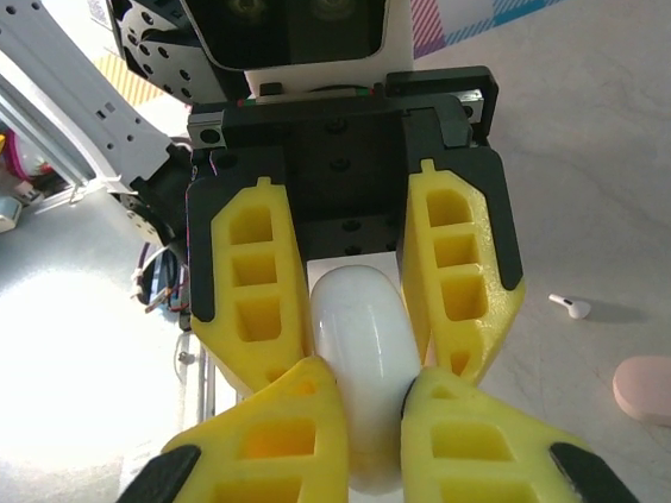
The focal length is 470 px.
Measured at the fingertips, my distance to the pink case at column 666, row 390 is 29 centimetres.
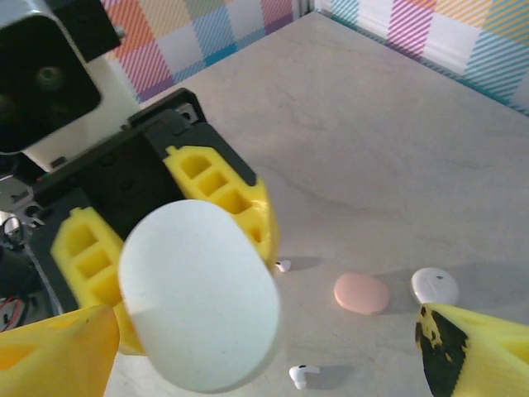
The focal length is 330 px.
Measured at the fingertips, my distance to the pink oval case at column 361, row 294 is 30 centimetres.
